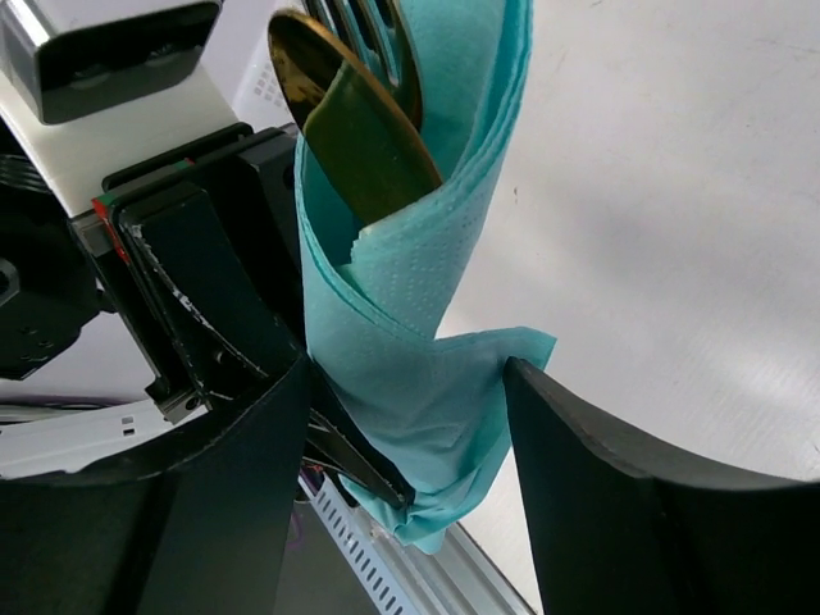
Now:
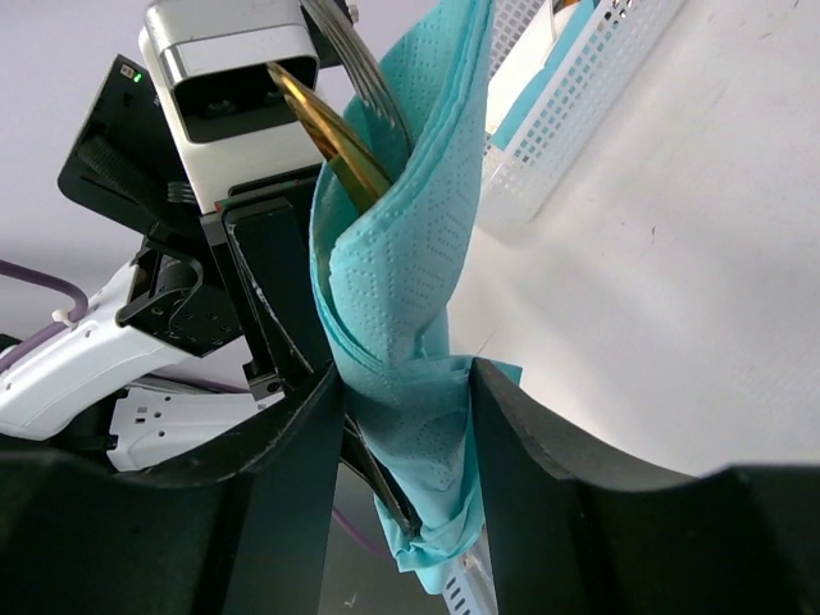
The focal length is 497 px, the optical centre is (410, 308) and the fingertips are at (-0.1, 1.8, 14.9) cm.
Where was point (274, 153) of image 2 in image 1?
[153, 127]
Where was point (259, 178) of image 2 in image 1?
[139, 162]
